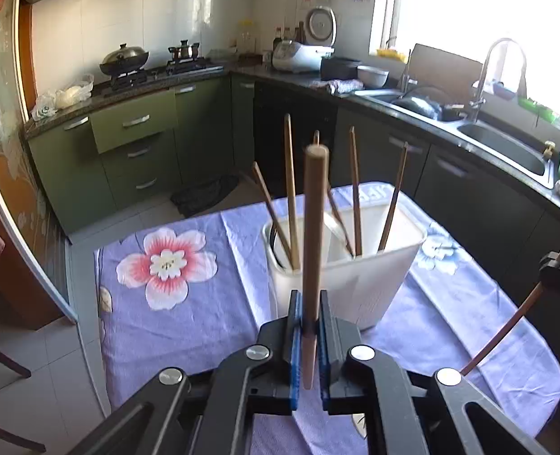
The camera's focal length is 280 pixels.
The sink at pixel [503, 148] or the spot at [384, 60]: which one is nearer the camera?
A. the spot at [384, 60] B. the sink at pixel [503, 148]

B. the sink at pixel [503, 148]

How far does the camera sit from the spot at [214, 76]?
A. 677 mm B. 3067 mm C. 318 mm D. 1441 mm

D. 1441 mm

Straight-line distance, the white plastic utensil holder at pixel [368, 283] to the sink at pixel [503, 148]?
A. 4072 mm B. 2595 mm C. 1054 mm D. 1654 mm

C. 1054 mm

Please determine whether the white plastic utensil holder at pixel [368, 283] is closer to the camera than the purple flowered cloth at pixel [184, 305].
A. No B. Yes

B. Yes

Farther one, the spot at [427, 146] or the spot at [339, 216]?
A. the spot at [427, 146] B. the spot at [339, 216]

A. the spot at [427, 146]

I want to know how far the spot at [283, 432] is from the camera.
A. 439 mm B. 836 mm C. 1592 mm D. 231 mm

D. 231 mm

